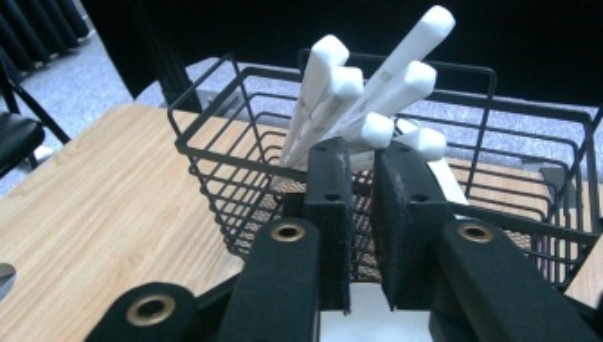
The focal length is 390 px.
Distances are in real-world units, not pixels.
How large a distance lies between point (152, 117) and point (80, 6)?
2.18 metres

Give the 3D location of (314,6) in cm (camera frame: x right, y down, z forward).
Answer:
(4.0, -50.4, 117.9)

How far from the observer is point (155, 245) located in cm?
33.7

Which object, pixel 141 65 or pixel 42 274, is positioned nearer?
pixel 42 274

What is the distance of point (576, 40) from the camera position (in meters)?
0.94

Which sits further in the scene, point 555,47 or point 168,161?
point 555,47

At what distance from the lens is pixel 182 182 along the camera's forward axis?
38.6cm

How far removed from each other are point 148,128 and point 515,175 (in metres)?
0.39

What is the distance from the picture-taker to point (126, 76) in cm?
136.9

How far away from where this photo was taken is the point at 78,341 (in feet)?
0.94

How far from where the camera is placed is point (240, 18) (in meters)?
1.33

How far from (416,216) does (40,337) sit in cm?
32.2

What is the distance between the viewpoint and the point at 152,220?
35.8cm

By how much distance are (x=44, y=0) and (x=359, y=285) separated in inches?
93.01

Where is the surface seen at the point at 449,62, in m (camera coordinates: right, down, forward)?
(0.432, -0.318, 1.110)

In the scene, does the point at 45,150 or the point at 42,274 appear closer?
the point at 42,274

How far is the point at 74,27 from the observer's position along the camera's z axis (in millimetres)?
2125

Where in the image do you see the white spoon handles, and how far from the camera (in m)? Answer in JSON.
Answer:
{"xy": [409, 81], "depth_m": 0.090}
